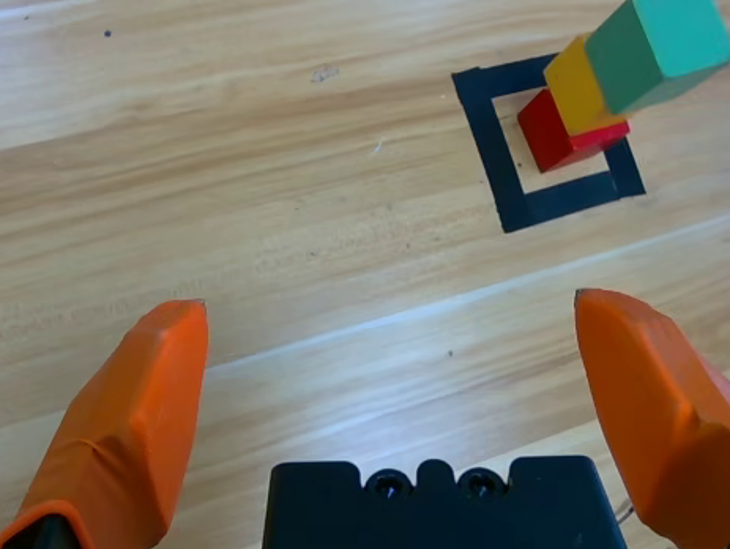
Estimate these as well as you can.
Input: What's the depth to pixel 448,311 in centimetres?
Output: 35.2 centimetres
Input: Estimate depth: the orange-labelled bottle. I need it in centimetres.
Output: not in this picture
Input: Depth of pixel 264,332 from the viewer in centimetres?
Output: 33.0 centimetres
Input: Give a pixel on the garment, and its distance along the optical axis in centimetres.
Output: garment not found
Input: distance from camera to the green cube in centimetres?
Output: 26.6 centimetres
